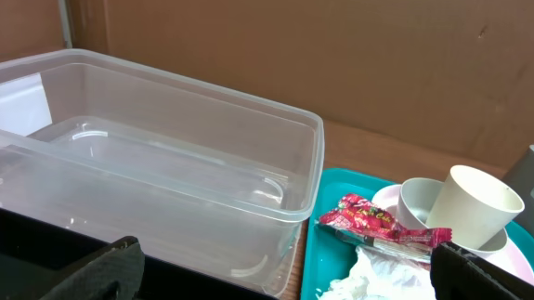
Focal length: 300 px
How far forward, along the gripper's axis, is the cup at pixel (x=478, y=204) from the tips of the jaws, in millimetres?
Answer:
Still 171 millimeters.
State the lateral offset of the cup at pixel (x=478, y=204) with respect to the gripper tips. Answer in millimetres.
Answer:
Around 189 millimeters right.
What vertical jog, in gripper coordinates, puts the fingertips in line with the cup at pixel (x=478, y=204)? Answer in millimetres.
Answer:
It's 110 millimeters down in the gripper's frame.
